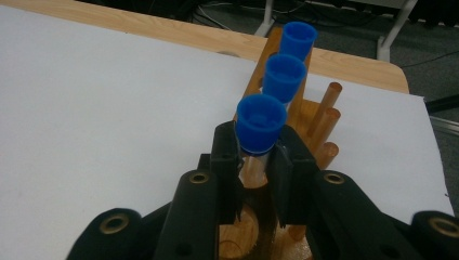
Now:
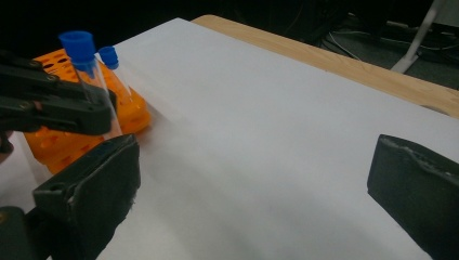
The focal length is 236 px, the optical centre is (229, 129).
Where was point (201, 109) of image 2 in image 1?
out of view
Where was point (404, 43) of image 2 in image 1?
[262, 10]
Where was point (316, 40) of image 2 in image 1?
[187, 15]
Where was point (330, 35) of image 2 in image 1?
[200, 8]
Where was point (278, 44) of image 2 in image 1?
[88, 14]
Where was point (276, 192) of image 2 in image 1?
[36, 171]
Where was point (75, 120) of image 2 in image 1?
moved
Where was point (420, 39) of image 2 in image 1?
[271, 4]
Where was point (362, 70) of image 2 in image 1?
[172, 28]
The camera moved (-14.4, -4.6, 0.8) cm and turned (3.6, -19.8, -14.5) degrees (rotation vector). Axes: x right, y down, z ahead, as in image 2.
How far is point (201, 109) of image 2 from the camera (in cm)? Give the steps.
In image 1: out of view, so can't triangulate
Estimated depth ≈ 33.8 cm
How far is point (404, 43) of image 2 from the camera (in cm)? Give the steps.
In image 1: (262, 10)
Lens distortion: small
Without the rotation = (262, 10) rotated by (-3.6, 19.8, 14.5) degrees = (382, 37)
Shift in x = 382 − 404 = -22 px
Pixels from centre = 382 − 229 = 153 px
Depth = (focal length × move right − pixels from centre × move ahead) ÷ shift = (236 × (-14.4) − 153 × 0.8) ÷ (-22) = (-3398.4 − 122.4) ÷ (-22) = -3520.8 ÷ (-22) = 160.0 cm
